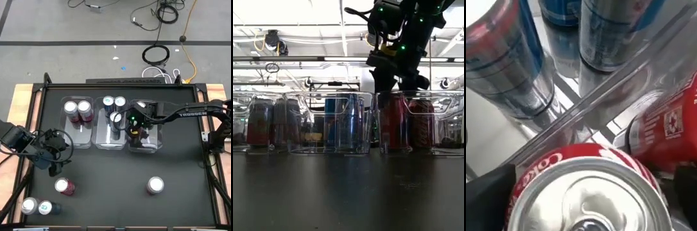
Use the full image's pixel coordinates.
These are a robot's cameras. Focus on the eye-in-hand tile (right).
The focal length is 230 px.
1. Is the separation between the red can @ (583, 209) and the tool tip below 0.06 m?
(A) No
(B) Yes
(B) Yes
